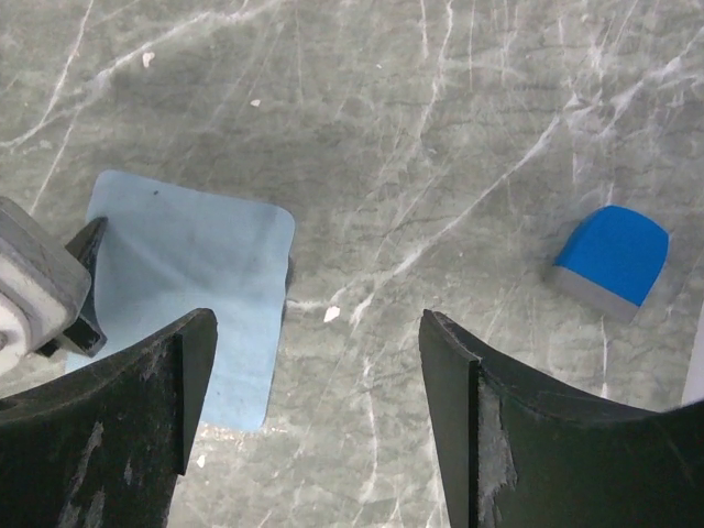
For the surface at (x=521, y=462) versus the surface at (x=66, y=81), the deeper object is the surface at (x=66, y=81).
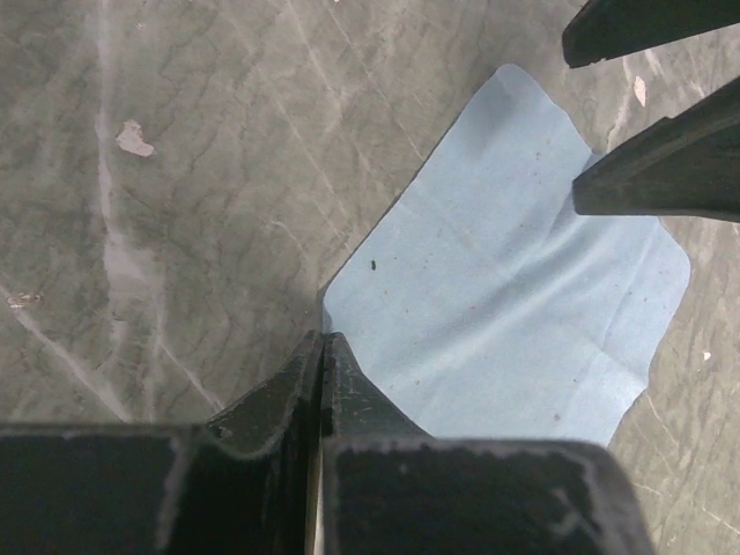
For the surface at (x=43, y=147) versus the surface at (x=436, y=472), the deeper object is the surface at (x=43, y=147).
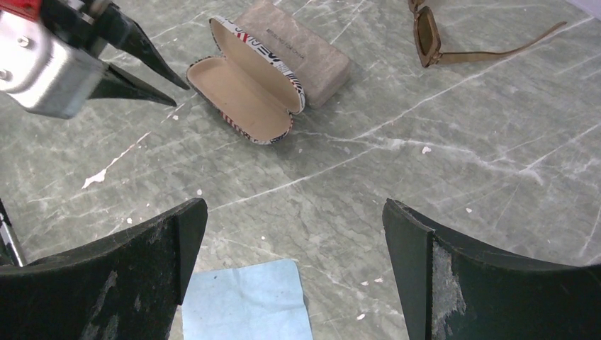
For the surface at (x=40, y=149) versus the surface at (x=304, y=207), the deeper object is the surface at (x=40, y=149).
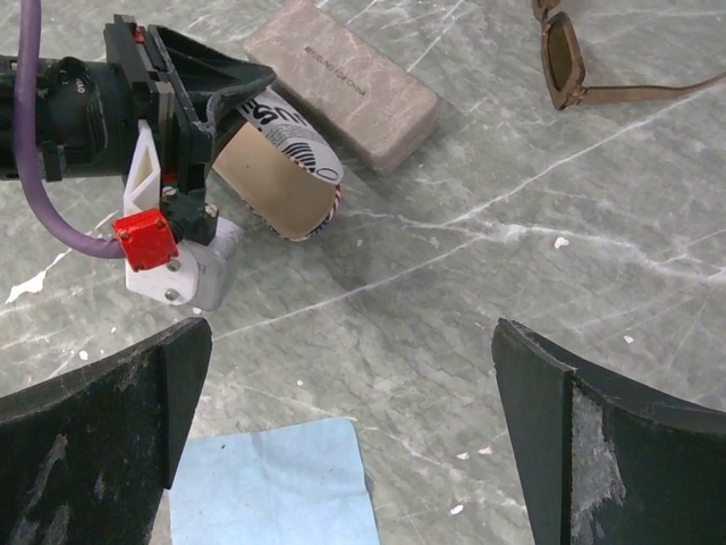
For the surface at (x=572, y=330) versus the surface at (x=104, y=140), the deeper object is the surface at (x=572, y=330).
